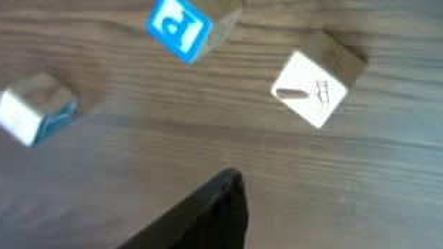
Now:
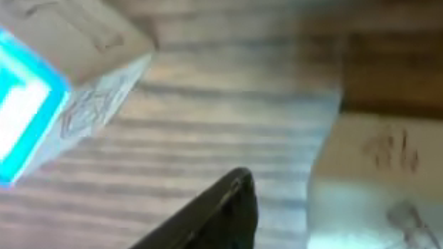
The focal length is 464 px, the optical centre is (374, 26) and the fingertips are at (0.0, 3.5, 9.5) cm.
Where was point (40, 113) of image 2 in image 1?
[200, 33]
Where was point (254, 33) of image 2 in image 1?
out of view
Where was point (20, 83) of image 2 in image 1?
[192, 20]
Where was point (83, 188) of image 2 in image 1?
[213, 75]
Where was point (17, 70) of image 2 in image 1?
[191, 15]
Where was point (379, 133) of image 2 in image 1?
[332, 47]
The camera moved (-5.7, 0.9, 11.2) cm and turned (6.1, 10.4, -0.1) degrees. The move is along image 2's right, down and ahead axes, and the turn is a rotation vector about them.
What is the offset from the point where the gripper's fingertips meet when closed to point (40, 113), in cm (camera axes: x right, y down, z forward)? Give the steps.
In image 1: (200, 33)
Lens distortion: small
Corrected for the turn = (200, 33) rotated by (-6.1, -10.4, 0.1) degrees = (94, 85)
Disparity in x = 94 - 40 = 54 px
Pixels from centre = 94 - 374 = -280 px
Depth = (focal length * move right - pixels from centre * move ahead) / disparity = (464 * (-5.7) - (-280) * 11.2) / 54 = (-2644.8 - (-3136)) / 54 = 491.2 / 54 = 9.1 cm
Right of the camera = (x - centre x) * depth / focal length = (40 - 374) * 9.1 / 464 = -6.6 cm
Down from the camera = (y - centre y) * depth / focal length = (113 - 26) * 9.1 / 464 = 1.7 cm
Offset = (right, down, depth) - fingertips = (-6.6, 1.7, 9.1) - (0.0, 3.5, 9.5) = (-6.6, -1.8, -0.4) cm
Between the fingers? no
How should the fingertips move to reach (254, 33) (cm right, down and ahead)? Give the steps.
In image 1: out of view, so can't triangulate
Depth: about 11.4 cm
Right of the camera = (x - centre x) * depth / focal length = (254 - 374) * 11.4 / 464 = -2.9 cm
Down from the camera = (y - centre y) * depth / focal length = (33 - 26) * 11.4 / 464 = 0.2 cm
Offset = (right, down, depth) - fingertips = (-2.9, 0.2, 11.4) - (0.0, 3.5, 9.5) = (-2.9, -3.3, 1.9) cm
Between the fingers? no
